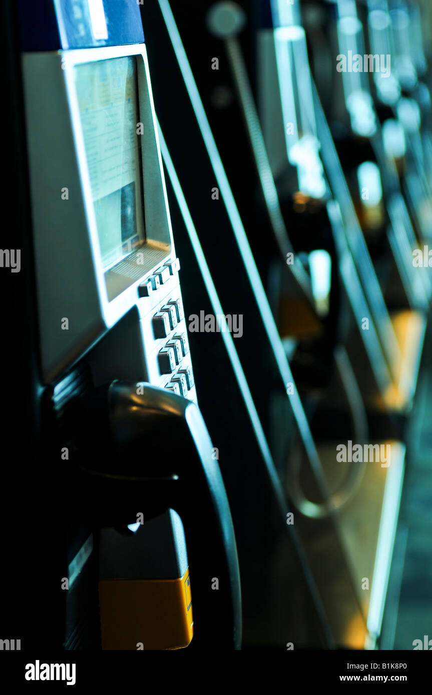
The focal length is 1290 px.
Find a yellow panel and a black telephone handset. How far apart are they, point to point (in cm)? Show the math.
Yellow panel: pixel (146, 613), depth ≈ 86.7 cm
Black telephone handset: pixel (160, 479), depth ≈ 77.7 cm
Offset across the image ≈ 10.1 cm
Depth offset = 86.7 - 77.7 = 9.0 cm
Straight-line distance = sqrt(offset across the image^2 + depth offset^2) = sqrt(10.1^2 + 9.0^2) = 13.5 cm
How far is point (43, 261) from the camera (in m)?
0.737
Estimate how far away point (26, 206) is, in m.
0.725
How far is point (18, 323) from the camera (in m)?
0.728
